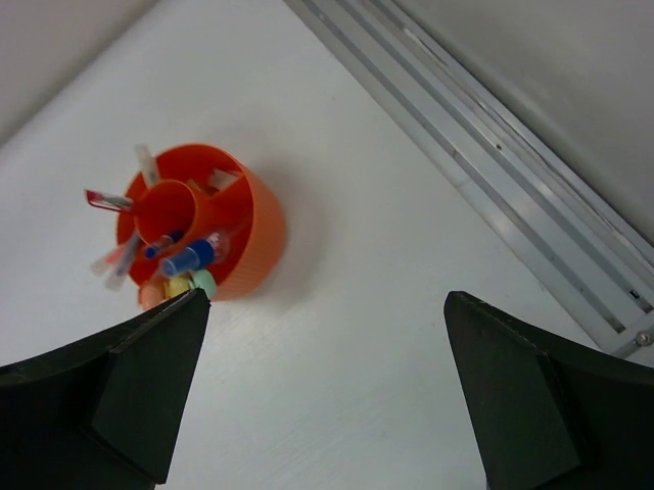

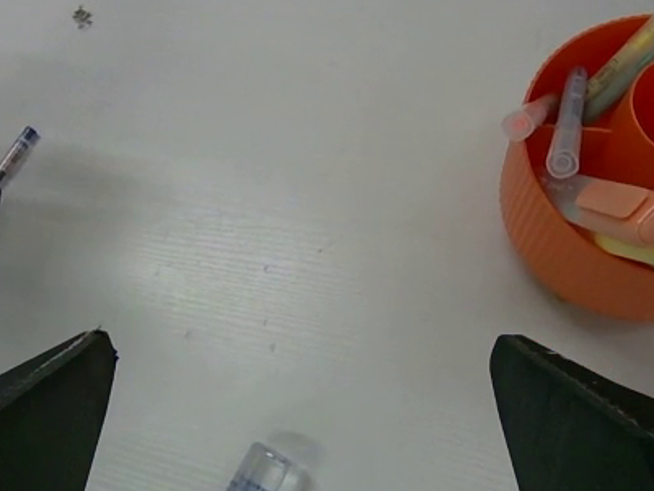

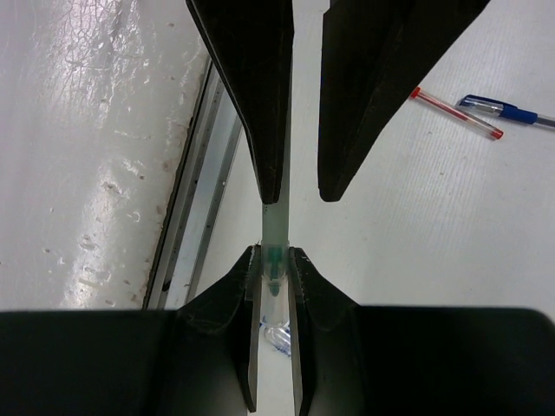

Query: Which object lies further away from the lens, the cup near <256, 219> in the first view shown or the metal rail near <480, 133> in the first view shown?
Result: The metal rail is further.
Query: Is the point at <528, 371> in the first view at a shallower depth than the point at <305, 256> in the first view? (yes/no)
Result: yes
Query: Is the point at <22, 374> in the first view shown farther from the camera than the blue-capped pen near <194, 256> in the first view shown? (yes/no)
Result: no
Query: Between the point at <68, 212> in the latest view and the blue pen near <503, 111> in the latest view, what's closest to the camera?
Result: The blue pen near <503, 111> in the latest view is closest.
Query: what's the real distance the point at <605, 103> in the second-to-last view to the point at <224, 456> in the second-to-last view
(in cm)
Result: They're about 28.0 centimeters apart.
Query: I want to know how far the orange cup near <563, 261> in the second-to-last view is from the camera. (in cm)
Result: Estimated at 32.1 centimeters.
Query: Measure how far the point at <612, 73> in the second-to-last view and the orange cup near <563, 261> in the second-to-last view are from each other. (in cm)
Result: Just about 10.4 centimeters.
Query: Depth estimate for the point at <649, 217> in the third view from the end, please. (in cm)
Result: About 37.5 centimeters from the camera.
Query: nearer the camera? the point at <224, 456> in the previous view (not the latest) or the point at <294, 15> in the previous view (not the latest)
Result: The point at <224, 456> in the previous view (not the latest) is closest.
